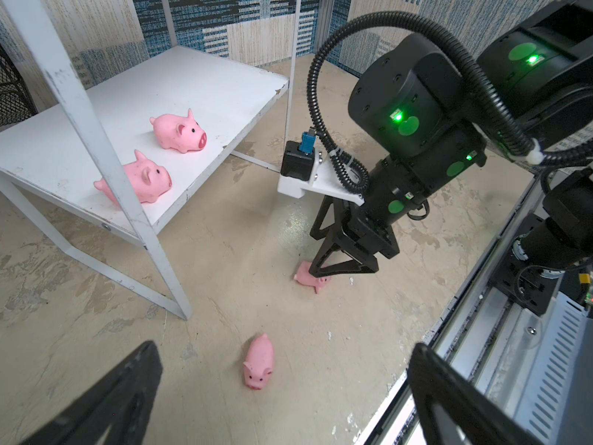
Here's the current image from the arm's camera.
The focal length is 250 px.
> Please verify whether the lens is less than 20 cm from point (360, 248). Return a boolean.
False
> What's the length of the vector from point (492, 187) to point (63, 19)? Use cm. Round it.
88
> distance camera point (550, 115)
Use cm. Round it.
17
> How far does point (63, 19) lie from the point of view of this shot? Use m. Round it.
0.43
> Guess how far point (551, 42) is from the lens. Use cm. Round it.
17
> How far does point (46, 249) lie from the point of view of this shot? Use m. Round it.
0.34
